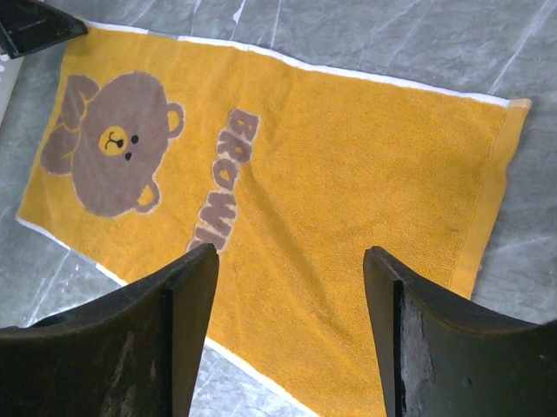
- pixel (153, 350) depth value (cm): 8.8
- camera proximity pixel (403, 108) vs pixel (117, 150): pixel (403, 108)
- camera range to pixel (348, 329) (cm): 26.3
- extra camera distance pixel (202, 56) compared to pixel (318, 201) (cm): 8.5
